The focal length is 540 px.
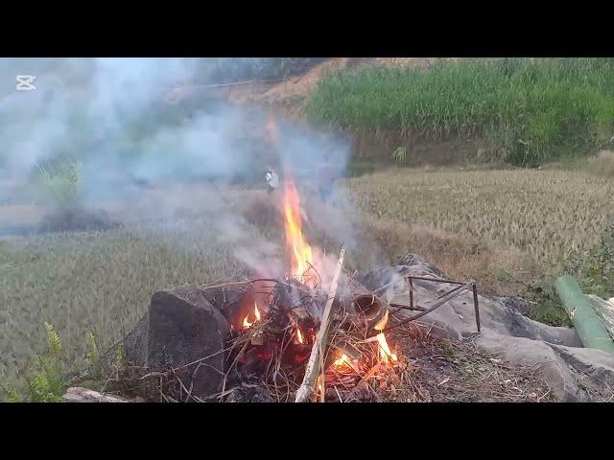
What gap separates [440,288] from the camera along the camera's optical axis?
15.7 feet

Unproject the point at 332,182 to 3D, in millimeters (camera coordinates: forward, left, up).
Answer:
(4770, -224, 418)

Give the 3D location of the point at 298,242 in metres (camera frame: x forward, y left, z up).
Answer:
(4.30, 0.06, -0.10)

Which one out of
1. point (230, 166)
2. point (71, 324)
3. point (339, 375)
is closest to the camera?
point (339, 375)

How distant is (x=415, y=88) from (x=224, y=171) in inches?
71.6

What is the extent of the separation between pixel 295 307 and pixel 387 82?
2.29 metres

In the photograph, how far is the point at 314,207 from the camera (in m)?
4.76

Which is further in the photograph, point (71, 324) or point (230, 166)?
point (230, 166)

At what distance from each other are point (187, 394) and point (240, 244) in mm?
1752

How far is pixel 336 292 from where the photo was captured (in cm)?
351

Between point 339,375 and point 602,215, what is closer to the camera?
point 339,375

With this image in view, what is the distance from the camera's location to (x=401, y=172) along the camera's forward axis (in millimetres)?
4883

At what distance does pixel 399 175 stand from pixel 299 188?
0.93 meters

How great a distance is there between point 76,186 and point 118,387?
5.75ft

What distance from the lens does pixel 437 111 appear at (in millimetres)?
4836

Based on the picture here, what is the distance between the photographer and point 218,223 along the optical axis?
15.3 ft

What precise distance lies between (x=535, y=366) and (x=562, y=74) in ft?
8.62

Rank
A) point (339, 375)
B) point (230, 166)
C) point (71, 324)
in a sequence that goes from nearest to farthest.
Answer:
point (339, 375)
point (71, 324)
point (230, 166)

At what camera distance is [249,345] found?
131 inches

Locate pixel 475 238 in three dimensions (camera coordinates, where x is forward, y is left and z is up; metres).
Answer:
(5.01, -1.56, -0.08)

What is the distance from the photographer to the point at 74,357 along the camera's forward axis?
3.60m

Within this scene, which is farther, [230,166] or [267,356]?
[230,166]

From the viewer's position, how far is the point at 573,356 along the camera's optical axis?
362cm
